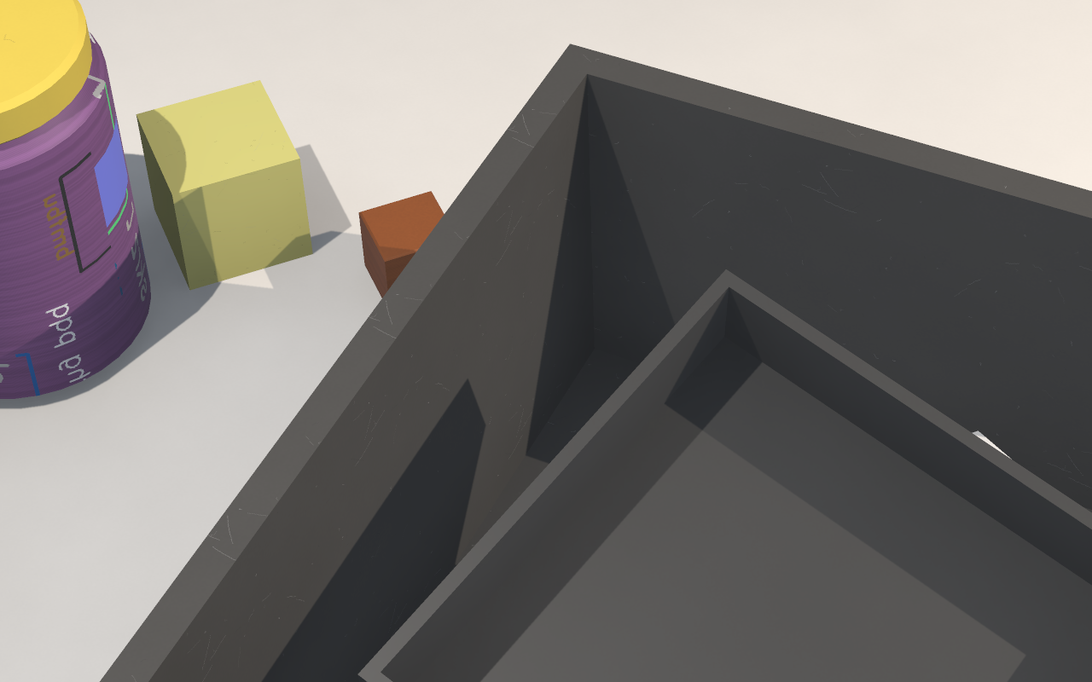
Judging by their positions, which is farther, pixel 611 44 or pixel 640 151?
pixel 611 44

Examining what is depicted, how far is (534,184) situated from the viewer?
2.449 feet

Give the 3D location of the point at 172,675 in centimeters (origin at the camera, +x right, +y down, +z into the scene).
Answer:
(-9.0, 8.1, 62.0)

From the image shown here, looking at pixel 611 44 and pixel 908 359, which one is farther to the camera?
pixel 611 44

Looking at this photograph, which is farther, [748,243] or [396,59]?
[396,59]

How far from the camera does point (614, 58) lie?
2.505 ft

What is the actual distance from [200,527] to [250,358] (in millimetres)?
73

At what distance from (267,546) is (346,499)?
4.3 centimetres

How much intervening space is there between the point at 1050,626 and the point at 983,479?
0.042 metres

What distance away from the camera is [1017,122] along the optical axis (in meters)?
0.919

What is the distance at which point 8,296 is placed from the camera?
0.799m

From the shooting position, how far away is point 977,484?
2.252 feet

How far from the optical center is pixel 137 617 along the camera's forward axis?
0.775 meters

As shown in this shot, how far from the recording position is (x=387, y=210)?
2.817 ft

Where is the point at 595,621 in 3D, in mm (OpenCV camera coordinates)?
(13, 74, 680)

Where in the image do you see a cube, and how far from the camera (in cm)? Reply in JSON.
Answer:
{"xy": [225, 184], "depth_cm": 84.7}

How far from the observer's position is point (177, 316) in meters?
0.864

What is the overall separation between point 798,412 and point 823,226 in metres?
0.072
